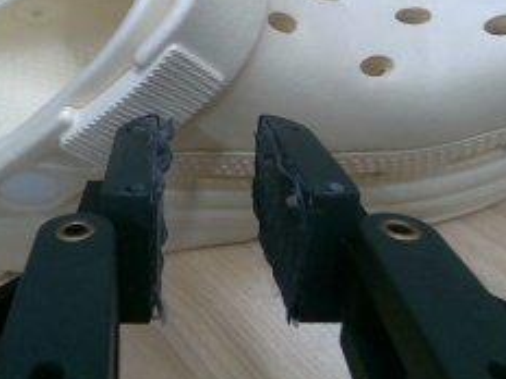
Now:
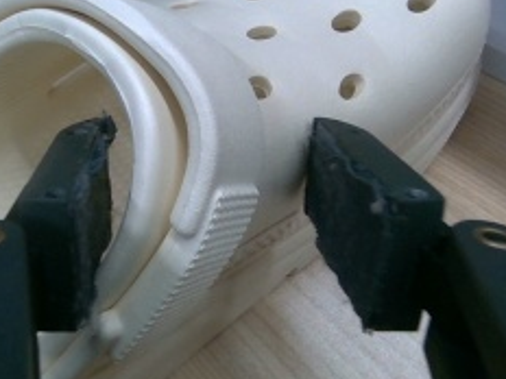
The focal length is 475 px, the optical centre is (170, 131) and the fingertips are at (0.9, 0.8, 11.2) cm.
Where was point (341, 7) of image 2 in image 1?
[416, 3]
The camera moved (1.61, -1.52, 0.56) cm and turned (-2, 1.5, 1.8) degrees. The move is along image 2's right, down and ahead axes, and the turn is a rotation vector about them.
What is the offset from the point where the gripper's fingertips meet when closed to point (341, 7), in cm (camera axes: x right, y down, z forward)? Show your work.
Match in image 1: (416, 3)
Lens distortion: small
Without the rotation = (416, 3) rotated by (2, -1.5, -1.8) degrees = (399, -21)
Parallax in x = 399 - 341 = 58 px
Pixels from centre = 399 - 170 = 229 px
Depth = (focal length * move right - pixels from centre * move ahead) / parallax = (475 * 1.61 - 229 * 0.56) / 58 = (764.75 - 128.24) / 58 = 636.51 / 58 = 11.0 cm
Right of the camera = (x - centre x) * depth / focal length = (341 - 170) * 11.0 / 475 = 4.0 cm
Down from the camera = (y - centre y) * depth / focal length = (7 - 131) * 11.0 / 475 = -2.9 cm
Offset = (right, down, depth) - fingertips = (4.0, -2.9, 11.0) - (0.9, 0.8, 11.2) = (3.1, -3.7, -0.2) cm
If I closed now, would that point be between the fingertips? no
